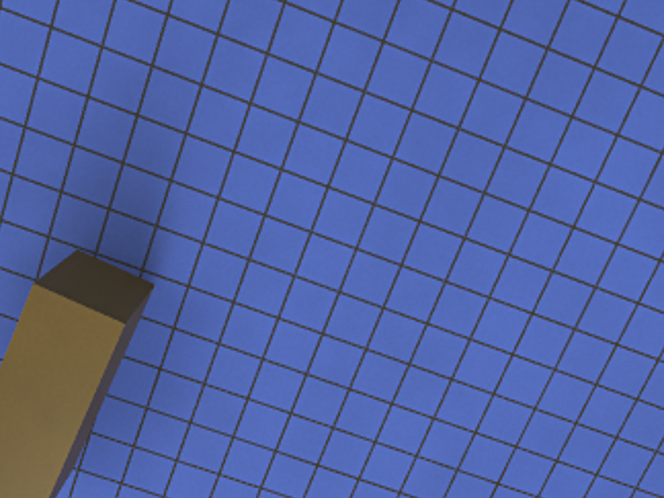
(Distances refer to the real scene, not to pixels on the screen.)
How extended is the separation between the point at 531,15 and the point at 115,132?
0.090 metres

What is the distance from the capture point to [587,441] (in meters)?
0.181

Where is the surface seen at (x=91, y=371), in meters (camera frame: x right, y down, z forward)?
(-0.047, 0.024, 0.148)

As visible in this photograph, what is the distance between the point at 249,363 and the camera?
0.577 feet

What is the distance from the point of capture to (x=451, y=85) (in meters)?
0.160

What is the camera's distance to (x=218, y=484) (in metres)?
0.184

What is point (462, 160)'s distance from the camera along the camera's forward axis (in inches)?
6.46

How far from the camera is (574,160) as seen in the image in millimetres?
164

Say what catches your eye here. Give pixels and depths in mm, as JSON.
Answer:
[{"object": "block", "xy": [50, 388], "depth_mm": 149}]

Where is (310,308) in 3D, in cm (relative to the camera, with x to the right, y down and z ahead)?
(-0.5, 1.4, 17.2)

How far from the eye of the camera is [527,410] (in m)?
0.179

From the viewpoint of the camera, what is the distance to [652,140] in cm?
16.3
